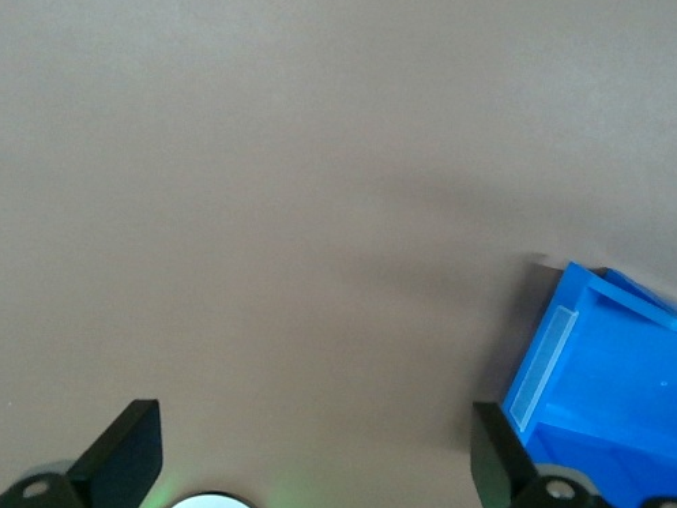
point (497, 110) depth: 56 cm
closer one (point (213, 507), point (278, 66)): point (278, 66)
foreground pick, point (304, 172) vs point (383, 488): point (304, 172)
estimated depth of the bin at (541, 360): 59 cm
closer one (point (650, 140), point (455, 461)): point (650, 140)
